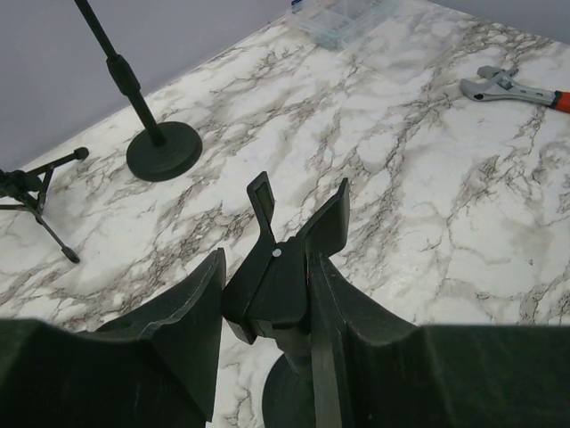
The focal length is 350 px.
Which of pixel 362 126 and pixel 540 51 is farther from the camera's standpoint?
pixel 540 51

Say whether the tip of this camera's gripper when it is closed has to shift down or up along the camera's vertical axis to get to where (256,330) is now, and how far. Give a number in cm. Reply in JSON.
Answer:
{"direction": "down", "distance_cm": 2.3}

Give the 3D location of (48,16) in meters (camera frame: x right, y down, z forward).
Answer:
(-0.319, -0.269, 0.461)

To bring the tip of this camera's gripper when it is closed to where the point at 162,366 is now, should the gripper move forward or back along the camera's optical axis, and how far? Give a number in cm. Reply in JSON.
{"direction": "back", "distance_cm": 8.3}

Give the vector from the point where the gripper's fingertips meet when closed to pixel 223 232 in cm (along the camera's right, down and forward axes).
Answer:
(-7.2, -0.2, 27.6)

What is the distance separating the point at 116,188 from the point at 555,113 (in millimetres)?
622

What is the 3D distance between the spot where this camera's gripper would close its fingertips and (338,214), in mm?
39

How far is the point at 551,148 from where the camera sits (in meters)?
0.45

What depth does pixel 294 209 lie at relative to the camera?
0.43 m

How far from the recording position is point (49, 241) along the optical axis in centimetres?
44.5

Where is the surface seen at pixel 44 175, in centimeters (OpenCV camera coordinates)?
(-32.8, -5.8, 46.7)

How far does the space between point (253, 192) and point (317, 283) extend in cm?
7.8

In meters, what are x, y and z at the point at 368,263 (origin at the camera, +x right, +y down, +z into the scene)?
(0.089, 0.050, 0.383)

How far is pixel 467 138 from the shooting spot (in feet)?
1.55

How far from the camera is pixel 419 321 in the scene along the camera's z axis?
0.34 m

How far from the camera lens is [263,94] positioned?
57.0cm

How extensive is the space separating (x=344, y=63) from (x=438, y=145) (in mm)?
235

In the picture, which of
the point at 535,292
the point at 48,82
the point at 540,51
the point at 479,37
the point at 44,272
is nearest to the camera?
the point at 535,292

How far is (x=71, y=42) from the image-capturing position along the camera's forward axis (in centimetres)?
49.5

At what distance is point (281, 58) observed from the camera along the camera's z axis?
2.048 feet

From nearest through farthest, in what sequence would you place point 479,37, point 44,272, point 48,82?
point 44,272
point 48,82
point 479,37

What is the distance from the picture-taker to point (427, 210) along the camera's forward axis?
16.28 inches

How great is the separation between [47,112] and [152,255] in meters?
0.31

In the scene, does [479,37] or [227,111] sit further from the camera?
[479,37]

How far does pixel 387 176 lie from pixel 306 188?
0.11 metres

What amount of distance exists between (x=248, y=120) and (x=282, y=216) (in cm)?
18.9
